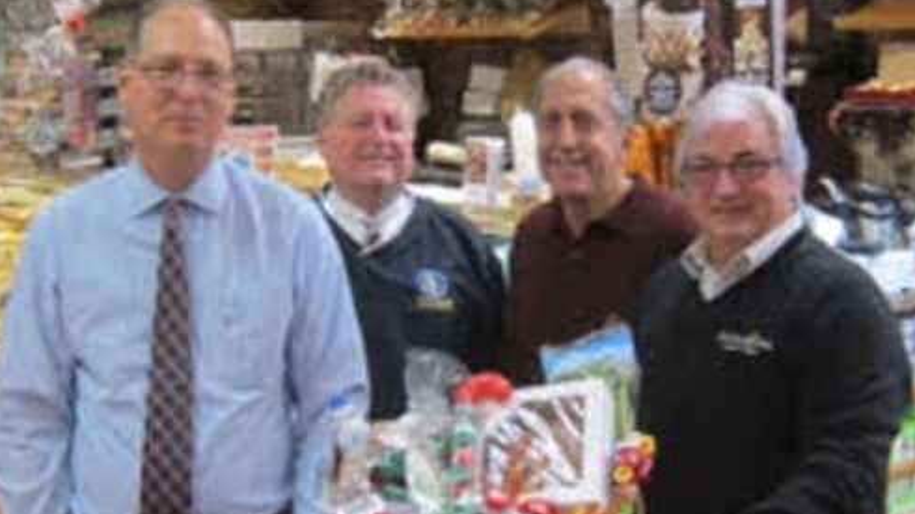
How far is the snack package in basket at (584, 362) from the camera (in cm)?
227.3
